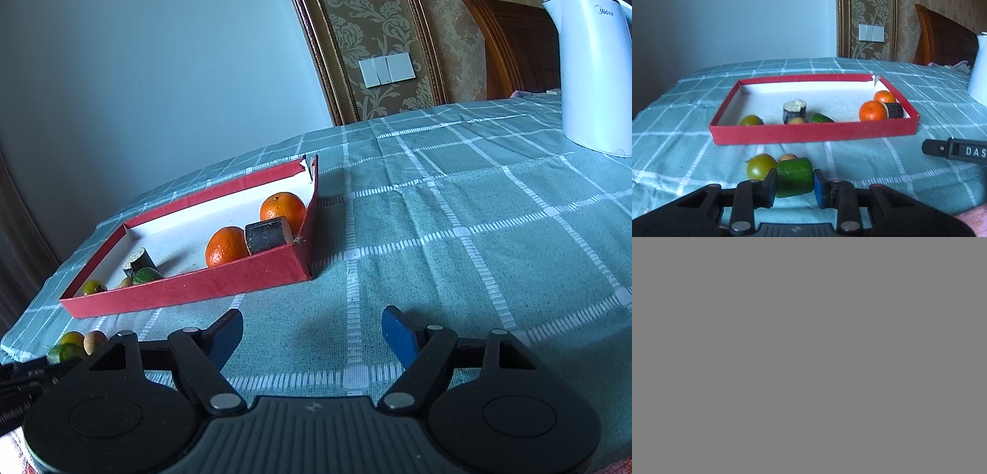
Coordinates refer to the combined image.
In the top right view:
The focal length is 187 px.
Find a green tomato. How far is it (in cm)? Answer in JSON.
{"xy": [750, 120], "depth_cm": 25.0}
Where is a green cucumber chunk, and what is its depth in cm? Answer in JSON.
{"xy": [794, 177], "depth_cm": 14.5}
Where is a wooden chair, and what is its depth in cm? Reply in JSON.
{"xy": [944, 39], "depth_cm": 93.1}
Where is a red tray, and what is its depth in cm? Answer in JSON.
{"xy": [814, 132], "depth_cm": 24.4}
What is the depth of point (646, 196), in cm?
16.9
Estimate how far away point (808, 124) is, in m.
0.235
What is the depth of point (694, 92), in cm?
44.9
